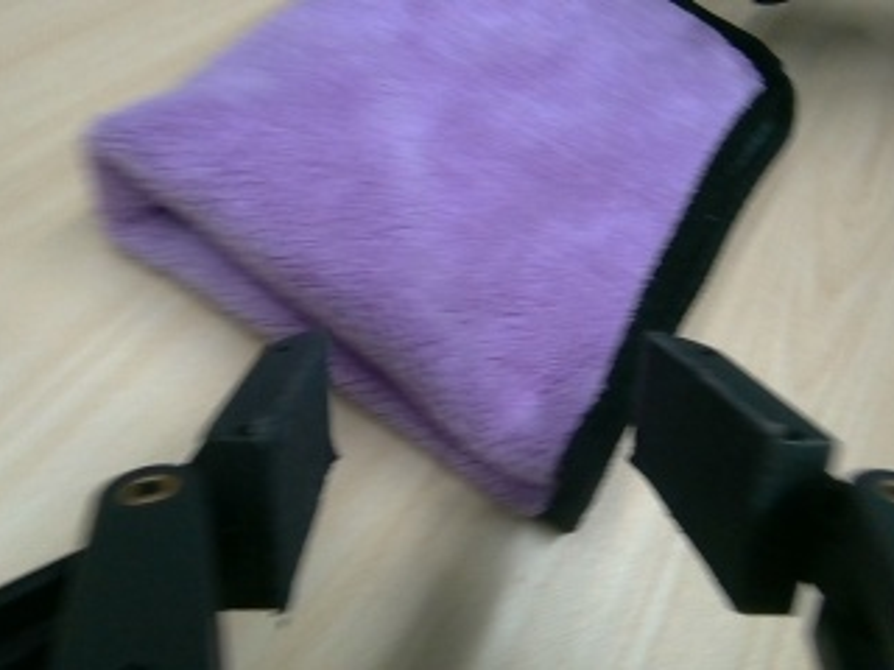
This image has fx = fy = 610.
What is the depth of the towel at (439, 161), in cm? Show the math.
True size ≈ 15.6 cm
Edge pixels: (237, 44), (686, 305)
Apparent size = √((686 - 237)² + (305 - 44)²) = 519 px
Distance from the camera = focal length × true size / apparent size = 610 × 15.6 / 519 = 18.3 cm
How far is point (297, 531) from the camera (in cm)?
7.8
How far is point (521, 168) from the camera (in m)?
0.191
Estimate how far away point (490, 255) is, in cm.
17.0
